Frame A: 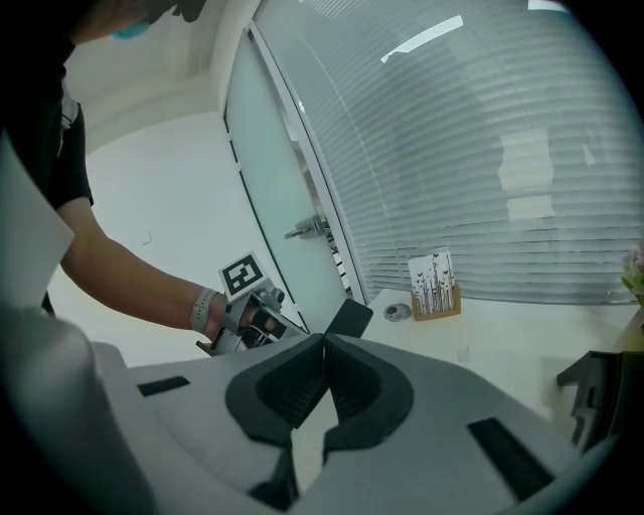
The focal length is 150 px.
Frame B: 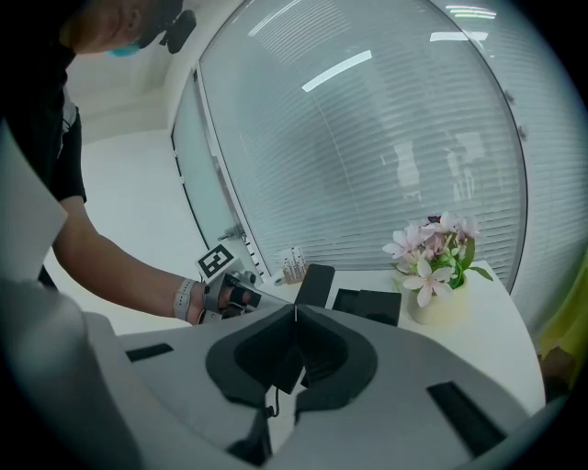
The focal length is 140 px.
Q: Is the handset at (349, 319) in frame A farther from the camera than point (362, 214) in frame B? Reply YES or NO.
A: NO
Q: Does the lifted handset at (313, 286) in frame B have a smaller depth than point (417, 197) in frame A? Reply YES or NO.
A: YES
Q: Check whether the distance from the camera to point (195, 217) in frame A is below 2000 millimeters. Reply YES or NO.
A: YES
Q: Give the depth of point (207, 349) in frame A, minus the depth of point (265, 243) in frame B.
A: -572 millimeters
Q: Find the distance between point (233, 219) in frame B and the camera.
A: 744 millimeters
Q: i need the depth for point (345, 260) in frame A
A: 563 millimeters
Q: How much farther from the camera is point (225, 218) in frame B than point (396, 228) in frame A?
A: 420 millimeters
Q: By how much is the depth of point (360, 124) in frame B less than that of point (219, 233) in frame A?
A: 798 millimeters
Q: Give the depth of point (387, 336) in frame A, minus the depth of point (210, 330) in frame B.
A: 235 millimeters
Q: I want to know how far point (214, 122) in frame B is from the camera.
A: 603 millimeters
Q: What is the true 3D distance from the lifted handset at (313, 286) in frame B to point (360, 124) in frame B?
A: 432 millimeters
